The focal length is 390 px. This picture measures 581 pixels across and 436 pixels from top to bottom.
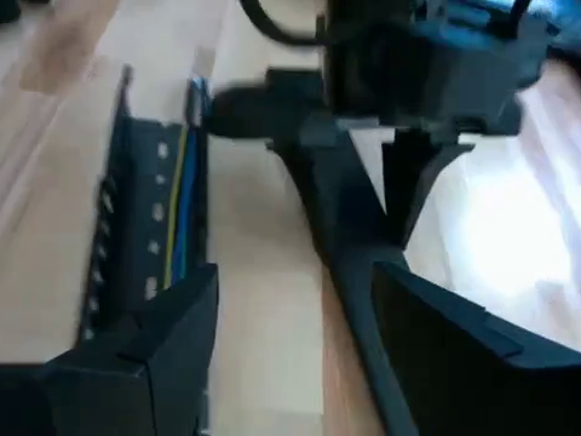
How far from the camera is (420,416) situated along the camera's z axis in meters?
0.083

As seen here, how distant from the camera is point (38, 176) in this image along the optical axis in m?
0.224

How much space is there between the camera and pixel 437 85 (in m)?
0.165

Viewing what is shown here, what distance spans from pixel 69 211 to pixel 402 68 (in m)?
0.191

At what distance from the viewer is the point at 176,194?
0.791ft

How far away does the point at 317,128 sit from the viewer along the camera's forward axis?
20.2 centimetres

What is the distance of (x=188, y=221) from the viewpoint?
0.768 ft

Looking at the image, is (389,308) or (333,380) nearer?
(389,308)

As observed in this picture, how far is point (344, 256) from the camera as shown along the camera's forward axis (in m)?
0.245

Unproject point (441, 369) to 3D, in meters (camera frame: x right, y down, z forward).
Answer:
(0.028, 0.028, 0.075)

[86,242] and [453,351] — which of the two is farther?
[86,242]

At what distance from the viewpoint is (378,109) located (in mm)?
191

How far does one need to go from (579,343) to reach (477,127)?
167 mm

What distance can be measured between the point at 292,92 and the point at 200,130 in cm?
10.1

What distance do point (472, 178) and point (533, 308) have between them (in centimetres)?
11.0

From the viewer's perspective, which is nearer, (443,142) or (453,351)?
(453,351)

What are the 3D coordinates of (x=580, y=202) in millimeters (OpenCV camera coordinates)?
(250, -13, 349)

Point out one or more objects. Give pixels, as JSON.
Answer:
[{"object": "cables", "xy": [173, 207]}]
